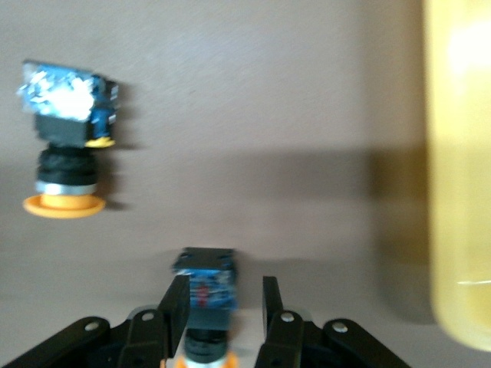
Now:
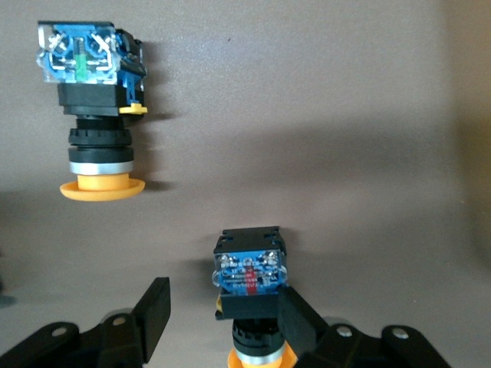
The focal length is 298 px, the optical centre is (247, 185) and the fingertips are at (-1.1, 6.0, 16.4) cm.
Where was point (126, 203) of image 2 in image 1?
[84, 220]
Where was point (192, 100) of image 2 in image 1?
[155, 136]
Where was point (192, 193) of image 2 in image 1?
[147, 214]
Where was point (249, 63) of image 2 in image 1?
[209, 109]
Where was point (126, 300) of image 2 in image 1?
[77, 305]
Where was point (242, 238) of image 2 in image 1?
[200, 257]
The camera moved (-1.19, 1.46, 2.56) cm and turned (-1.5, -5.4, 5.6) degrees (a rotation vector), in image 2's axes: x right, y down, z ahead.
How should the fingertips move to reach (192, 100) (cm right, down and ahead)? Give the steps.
Same point in image 1: (155, 136)
Lens distortion: small
With the camera's turn undone = (155, 136) rotated by (1.5, 5.4, -5.6) degrees = (180, 137)
Shift in y = 137 - 100 = 37 px
Pixels from centre = 137 - 185 = -48 px
Depth = (focal length × move down - pixels from centre × move ahead) / shift = (298 × 1.46 - (-48) × 2.56) / 37 = (435.08 - (-122.88)) / 37 = 557.96 / 37 = 15.1 cm
Right of the camera = (x - centre x) × depth / focal length = (192 - 247) × 15.1 / 298 = -2.8 cm
Down from the camera = (y - centre y) × depth / focal length = (100 - 185) × 15.1 / 298 = -4.3 cm
Offset = (right, down, depth) - fingertips = (-2.8, -4.3, 15.1) - (-1.1, 6.0, 16.4) = (-1.7, -10.3, -1.3) cm
Would the fingertips close on that exact spot? no
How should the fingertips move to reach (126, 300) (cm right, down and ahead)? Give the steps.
Same point in image 1: (77, 305)
Lens distortion: small
With the camera's turn undone = (77, 305) rotated by (1.5, 5.4, -5.6) degrees = (125, 305)
Shift in y = 305 - 300 = 5 px, too small to triangulate
Depth by eye ≈ 19.1 cm
Right of the camera = (x - centre x) × depth / focal length = (126 - 247) × 19.1 / 298 = -7.8 cm
Down from the camera = (y - centre y) × depth / focal length = (300 - 185) × 19.1 / 298 = 7.4 cm
Offset = (right, down, depth) - fingertips = (-7.8, 7.4, 19.1) - (-1.1, 6.0, 16.4) = (-6.7, 1.4, 2.7) cm
Would the fingertips close on that exact spot? no
